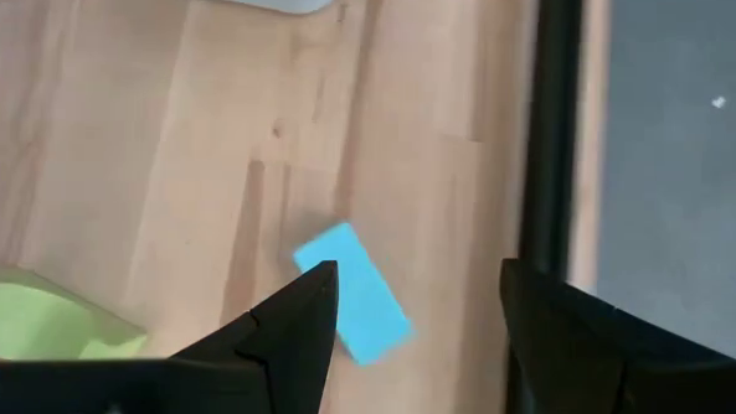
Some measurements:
<question>what depth is the black frame rail at [555, 130] at
(A) 5.7 inches
(B) 8.1 inches</question>
<answer>B</answer>
<question>Say how far the small cyan block at [353, 296] is from the black frame rail at [555, 130].
(A) 10.3 inches
(B) 5.3 inches
(C) 19.9 inches</question>
<answer>B</answer>
<question>how about the small cyan block at [353, 296], is it farther than 3 inches from the camera
(A) No
(B) Yes</question>
<answer>B</answer>
